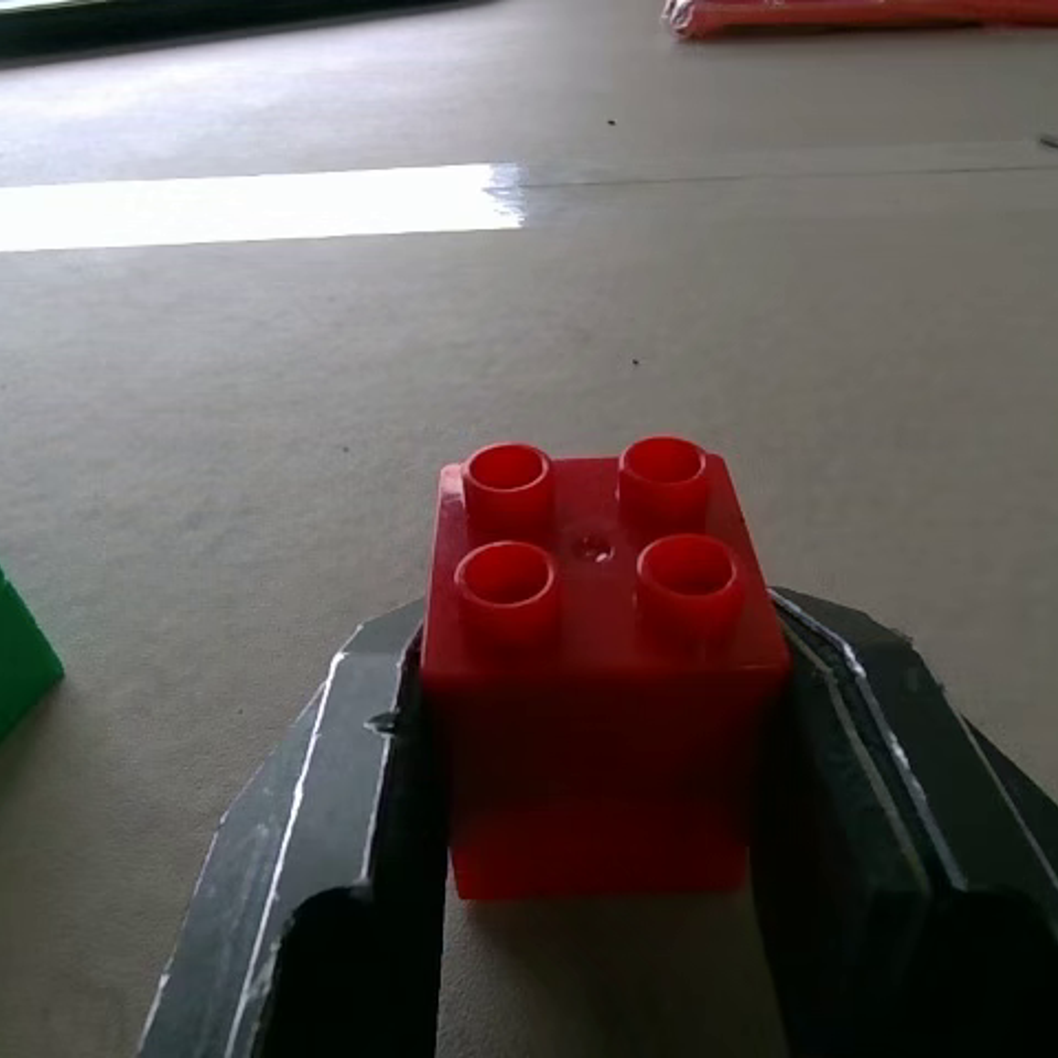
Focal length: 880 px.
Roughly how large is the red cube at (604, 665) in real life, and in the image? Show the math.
True size ~ 4.4 cm
Opposite edges: (597, 459), (613, 891)
Apparent size = sqrt((613 - 597)**2 + (891 - 459)**2) = 432 px
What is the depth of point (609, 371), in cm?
17.5
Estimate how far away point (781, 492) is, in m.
0.142
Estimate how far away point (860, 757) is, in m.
0.062
